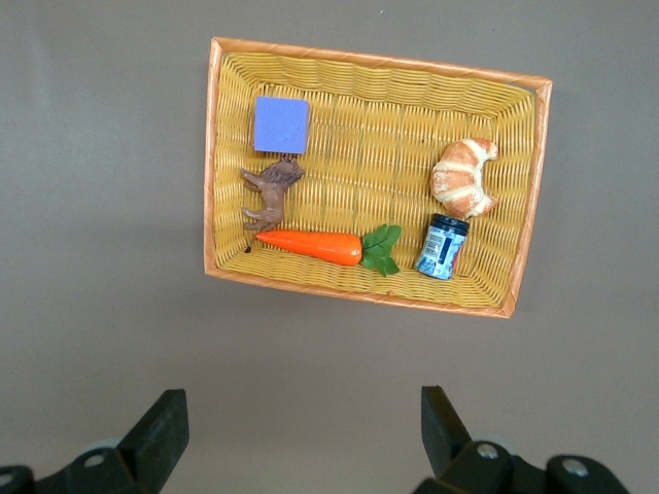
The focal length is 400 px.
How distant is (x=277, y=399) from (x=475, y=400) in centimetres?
29.2

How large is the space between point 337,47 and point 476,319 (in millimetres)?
413

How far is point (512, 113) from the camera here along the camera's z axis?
48.4 centimetres

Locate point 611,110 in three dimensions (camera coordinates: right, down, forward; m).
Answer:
(0.359, -0.177, 0.506)

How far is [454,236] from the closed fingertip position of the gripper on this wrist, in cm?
37.8

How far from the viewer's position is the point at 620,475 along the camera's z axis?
590mm

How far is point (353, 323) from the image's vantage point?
1.868ft

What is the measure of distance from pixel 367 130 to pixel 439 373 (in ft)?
1.173

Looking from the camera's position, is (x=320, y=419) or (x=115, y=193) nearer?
(x=115, y=193)

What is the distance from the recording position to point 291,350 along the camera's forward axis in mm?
581

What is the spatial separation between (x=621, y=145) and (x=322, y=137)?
1.275 ft

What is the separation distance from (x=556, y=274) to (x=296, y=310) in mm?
365

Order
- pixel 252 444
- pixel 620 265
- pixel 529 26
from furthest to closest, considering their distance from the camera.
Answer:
pixel 252 444 > pixel 620 265 > pixel 529 26

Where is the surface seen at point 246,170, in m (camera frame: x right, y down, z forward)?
(-0.110, -0.101, 0.515)

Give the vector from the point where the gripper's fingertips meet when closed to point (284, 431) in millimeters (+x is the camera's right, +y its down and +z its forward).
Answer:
(-61, 219, 439)

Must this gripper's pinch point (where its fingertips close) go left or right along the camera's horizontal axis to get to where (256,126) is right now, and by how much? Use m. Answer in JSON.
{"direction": "left", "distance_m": 0.076}

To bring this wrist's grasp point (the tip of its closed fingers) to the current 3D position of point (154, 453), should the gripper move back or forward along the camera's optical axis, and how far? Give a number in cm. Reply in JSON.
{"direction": "back", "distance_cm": 4.3}

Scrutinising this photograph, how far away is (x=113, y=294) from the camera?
22.82 inches

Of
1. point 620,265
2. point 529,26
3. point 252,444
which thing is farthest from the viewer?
point 252,444

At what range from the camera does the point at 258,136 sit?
1.524 ft

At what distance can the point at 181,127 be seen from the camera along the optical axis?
535mm

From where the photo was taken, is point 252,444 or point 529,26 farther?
point 252,444

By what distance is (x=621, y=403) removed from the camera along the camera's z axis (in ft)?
1.876

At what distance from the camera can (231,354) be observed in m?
0.586

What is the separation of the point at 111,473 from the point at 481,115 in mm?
528

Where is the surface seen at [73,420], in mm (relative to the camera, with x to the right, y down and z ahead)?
(-403, 268, 615)

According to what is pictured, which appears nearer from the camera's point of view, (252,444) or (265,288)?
(265,288)
